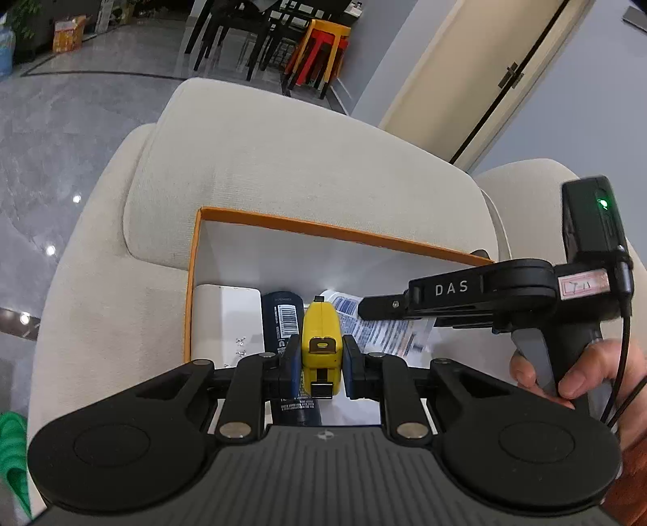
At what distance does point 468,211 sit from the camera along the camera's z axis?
0.54 meters

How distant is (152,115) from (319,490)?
1741 mm

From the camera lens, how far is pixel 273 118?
40.7 cm

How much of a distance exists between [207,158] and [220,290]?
0.18m

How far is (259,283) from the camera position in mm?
283

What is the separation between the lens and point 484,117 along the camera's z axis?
1.91 meters

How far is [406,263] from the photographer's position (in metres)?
0.29

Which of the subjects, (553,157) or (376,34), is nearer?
(553,157)

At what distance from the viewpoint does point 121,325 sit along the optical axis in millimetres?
250

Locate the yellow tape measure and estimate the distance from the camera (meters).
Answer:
[321,343], 0.128 meters

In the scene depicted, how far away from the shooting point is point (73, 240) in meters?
0.27

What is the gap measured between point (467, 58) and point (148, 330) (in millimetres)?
2282

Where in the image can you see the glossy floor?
(48, 251)

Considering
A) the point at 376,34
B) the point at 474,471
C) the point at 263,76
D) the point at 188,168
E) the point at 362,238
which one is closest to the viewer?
the point at 474,471

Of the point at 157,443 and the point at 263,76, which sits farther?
the point at 263,76

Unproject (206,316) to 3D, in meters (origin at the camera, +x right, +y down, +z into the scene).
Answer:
(-0.106, 0.038, 0.245)

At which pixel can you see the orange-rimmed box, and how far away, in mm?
(324, 230), 238 mm

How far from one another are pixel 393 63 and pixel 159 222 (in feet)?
6.10

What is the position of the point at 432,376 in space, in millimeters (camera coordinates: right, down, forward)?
(34, 35, 91)

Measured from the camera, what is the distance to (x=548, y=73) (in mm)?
630
